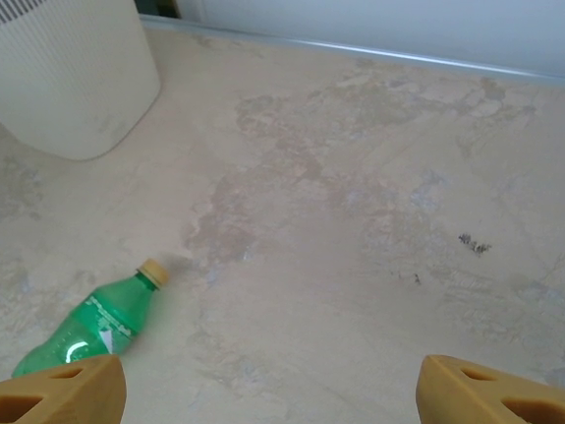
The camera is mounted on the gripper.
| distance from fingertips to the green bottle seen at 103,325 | 30.3 centimeters |
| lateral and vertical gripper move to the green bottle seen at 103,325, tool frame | left 15.4 centimeters, then down 16.1 centimeters |
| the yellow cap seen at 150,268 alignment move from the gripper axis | left 12.3 centimeters, then down 13.6 centimeters |
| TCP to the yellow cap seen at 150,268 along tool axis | 26.6 centimeters |
